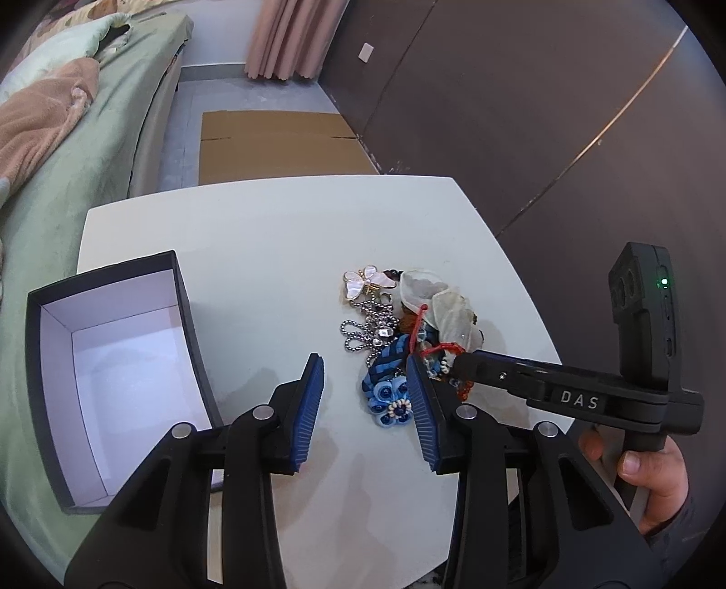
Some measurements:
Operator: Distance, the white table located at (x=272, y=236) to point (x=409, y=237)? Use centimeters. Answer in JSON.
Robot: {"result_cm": 13.4}
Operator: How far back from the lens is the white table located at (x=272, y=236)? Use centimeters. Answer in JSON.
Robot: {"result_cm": 21.4}
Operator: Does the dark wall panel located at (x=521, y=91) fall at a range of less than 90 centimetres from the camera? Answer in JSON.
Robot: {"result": true}
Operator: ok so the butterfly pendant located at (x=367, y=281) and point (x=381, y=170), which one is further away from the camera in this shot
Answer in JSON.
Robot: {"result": "point (x=381, y=170)"}
